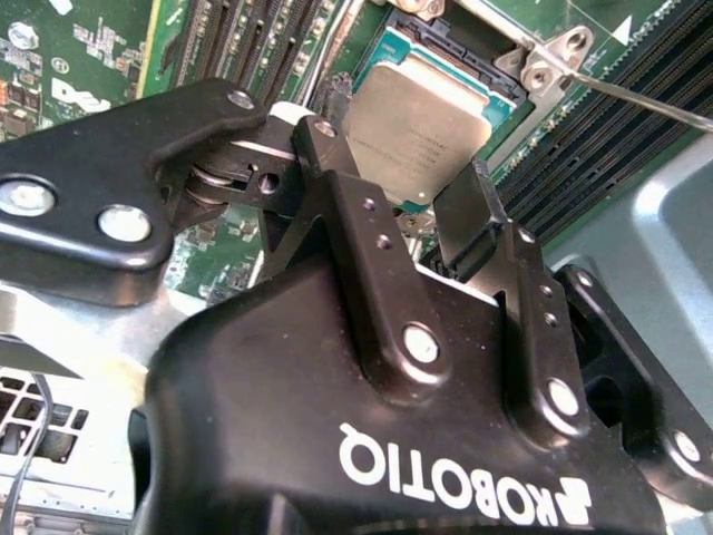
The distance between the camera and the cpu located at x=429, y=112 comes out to 0.122 m.
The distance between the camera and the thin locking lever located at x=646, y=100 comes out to 0.112 m.
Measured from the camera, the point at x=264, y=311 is 0.061 m away.
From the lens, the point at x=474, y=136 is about 0.127 m away.
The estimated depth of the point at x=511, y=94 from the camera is 0.142 m.
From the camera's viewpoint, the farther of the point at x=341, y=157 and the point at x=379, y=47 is the point at x=379, y=47.
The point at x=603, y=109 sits 0.147 m from the camera.
